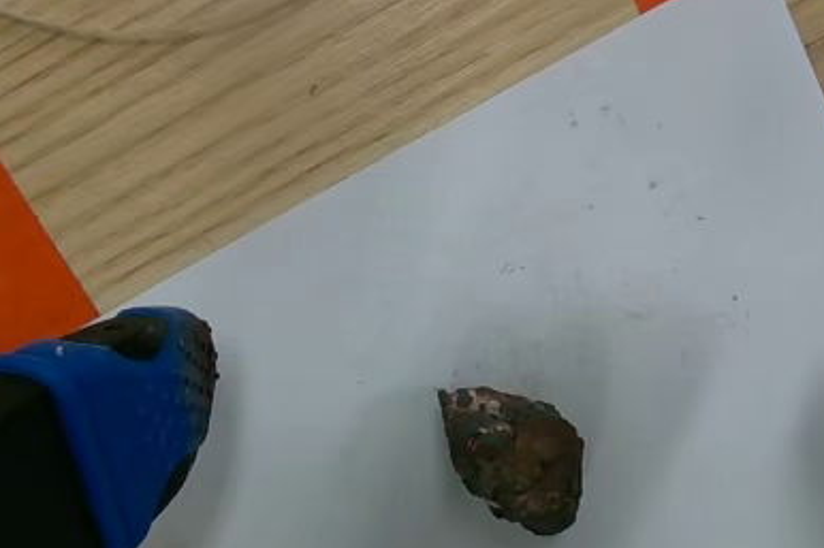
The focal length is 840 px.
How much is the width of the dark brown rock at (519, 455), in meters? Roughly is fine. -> 0.02 m.
